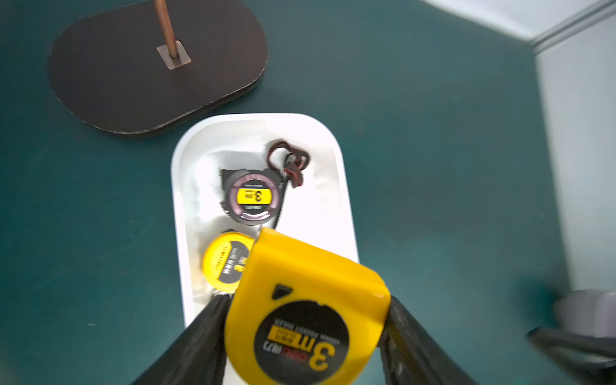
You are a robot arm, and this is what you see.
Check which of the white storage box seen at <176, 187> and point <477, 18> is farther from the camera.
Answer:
point <477, 18>
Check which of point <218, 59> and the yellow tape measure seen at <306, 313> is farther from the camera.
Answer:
point <218, 59>
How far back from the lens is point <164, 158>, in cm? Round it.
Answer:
around 23 cm
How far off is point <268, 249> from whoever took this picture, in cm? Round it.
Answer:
around 8 cm
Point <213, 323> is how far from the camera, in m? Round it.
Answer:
around 0.08 m
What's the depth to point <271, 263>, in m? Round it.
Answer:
around 0.07 m
